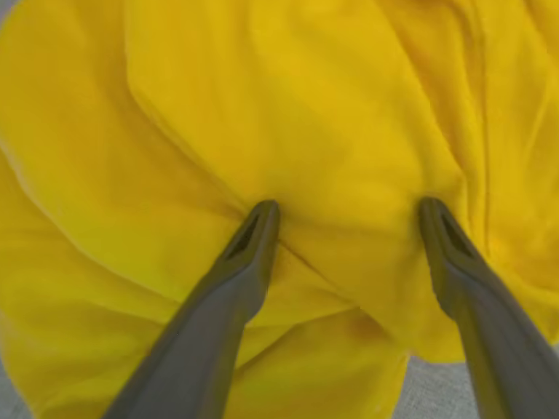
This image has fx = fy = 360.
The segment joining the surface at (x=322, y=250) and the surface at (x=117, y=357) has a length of 7.0 cm.
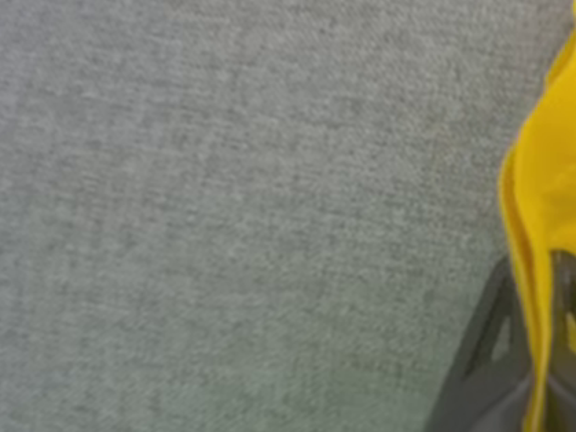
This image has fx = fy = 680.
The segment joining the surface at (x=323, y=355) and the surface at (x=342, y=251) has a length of 1.7 cm.
